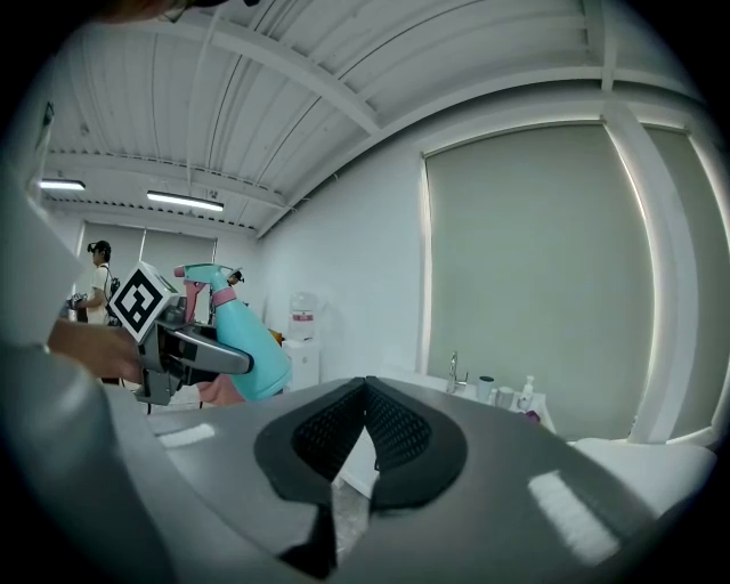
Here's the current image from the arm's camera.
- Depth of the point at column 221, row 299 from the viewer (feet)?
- Approx. 0.6 ft
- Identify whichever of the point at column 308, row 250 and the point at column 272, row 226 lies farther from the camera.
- The point at column 272, row 226
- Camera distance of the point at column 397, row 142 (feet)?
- Approx. 4.2 ft
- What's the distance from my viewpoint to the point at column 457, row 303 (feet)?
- Approx. 3.4 ft
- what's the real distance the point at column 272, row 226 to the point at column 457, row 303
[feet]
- Approx. 12.8 ft
